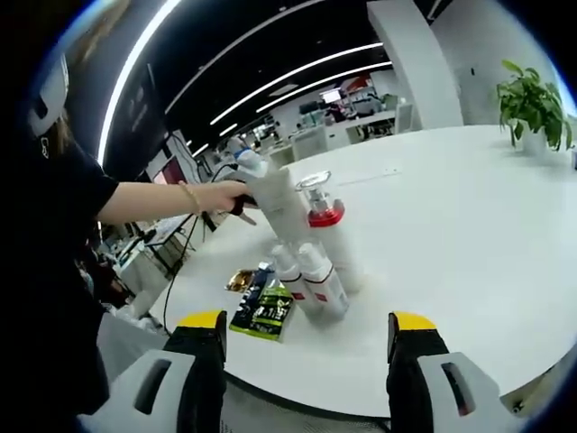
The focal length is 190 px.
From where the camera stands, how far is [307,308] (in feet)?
0.77

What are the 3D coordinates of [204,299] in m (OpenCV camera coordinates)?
(-0.223, 0.172, 0.380)

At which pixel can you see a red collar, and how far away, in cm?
(326, 216), 19.8 cm

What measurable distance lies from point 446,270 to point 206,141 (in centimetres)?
579.7

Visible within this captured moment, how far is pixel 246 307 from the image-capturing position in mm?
307

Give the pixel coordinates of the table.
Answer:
(469,225)

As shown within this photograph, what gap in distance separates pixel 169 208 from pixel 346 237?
32.7 cm

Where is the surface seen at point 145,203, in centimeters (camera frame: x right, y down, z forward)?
(-29.2, -4.2, 27.1)

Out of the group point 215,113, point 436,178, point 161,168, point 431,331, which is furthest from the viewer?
point 215,113

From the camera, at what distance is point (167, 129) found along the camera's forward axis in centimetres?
48.9

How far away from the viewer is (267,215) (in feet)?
0.76

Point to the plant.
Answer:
[534, 106]

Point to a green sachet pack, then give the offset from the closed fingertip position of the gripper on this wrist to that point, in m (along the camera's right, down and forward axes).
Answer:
(263, 311), offset (-0.070, 0.085, 0.156)

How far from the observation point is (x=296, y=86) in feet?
14.15

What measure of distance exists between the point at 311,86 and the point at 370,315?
5877 mm

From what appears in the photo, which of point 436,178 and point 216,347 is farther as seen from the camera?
point 436,178

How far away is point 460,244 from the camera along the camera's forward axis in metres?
0.22

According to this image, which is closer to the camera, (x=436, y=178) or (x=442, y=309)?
(x=442, y=309)

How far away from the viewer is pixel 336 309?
0.21 metres

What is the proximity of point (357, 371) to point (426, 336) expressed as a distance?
0.457 feet

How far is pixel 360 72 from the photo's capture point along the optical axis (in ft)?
12.92
